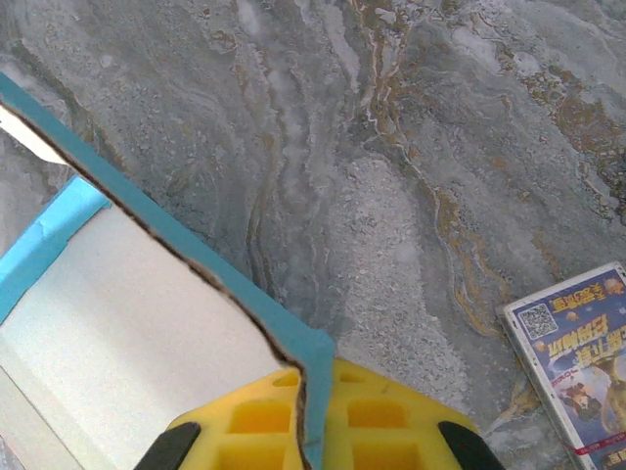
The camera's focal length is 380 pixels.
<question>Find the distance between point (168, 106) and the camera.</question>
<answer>26.9 cm.</answer>
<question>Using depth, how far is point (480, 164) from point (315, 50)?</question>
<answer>13.2 cm.</answer>
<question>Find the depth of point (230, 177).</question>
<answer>25.0 cm.</answer>
